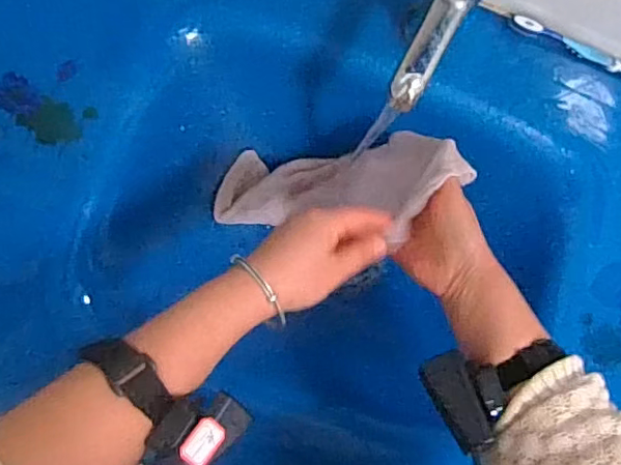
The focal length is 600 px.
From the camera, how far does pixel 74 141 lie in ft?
1.81

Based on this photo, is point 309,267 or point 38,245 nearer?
point 309,267

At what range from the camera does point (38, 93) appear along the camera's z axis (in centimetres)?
55.2

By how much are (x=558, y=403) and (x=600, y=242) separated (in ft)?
0.90

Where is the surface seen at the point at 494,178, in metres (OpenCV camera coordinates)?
(0.191, -0.056, 0.606)

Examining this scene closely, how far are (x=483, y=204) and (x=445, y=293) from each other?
0.17 metres

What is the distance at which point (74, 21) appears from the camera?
55.5cm

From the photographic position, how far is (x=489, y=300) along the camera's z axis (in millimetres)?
450

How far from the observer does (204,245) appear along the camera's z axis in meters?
0.65

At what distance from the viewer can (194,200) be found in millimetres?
629

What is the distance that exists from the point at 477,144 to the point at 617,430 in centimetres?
31.6

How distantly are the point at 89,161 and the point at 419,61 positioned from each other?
309mm

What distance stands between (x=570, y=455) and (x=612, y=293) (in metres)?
0.27

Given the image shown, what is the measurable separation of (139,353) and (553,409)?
0.889 ft

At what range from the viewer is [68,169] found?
552 mm

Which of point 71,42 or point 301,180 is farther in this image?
point 301,180

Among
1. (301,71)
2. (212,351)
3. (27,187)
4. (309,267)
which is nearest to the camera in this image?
(212,351)

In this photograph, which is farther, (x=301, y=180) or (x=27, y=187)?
(x=301, y=180)

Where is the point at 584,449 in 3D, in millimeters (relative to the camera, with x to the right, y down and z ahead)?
(177, 140, 373)

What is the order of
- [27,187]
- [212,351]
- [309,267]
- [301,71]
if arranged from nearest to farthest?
[212,351], [309,267], [27,187], [301,71]

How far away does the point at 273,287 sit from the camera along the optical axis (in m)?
0.42

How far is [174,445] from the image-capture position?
14.23 inches

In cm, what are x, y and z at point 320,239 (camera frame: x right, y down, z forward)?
(0.9, 0.5, 43.9)
